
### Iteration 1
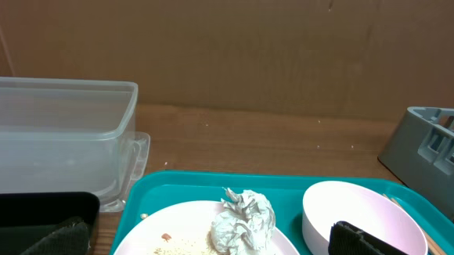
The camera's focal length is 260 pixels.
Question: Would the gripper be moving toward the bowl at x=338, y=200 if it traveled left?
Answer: no

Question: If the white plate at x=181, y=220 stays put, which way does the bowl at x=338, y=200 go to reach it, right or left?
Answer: left


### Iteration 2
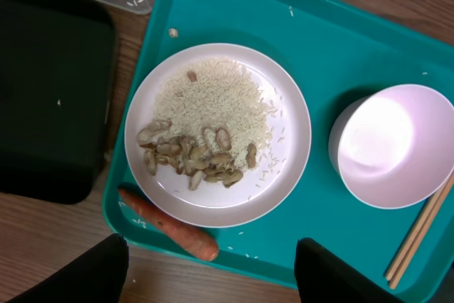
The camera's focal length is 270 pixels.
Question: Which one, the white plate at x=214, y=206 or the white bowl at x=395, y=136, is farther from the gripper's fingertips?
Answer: the white bowl

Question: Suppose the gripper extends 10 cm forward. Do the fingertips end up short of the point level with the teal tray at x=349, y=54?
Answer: yes

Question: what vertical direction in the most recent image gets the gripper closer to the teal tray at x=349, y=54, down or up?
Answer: up


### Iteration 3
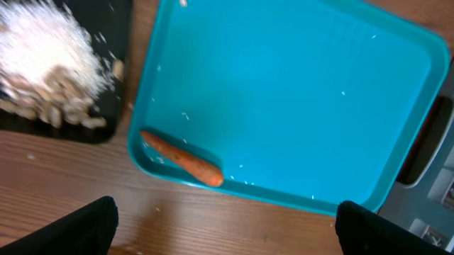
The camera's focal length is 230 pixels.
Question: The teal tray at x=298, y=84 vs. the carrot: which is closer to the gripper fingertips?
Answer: the carrot

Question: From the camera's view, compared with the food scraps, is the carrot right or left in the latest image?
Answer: right

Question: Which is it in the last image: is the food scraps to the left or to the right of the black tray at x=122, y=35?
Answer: left

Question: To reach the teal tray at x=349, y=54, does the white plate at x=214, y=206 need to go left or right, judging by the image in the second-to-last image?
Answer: right

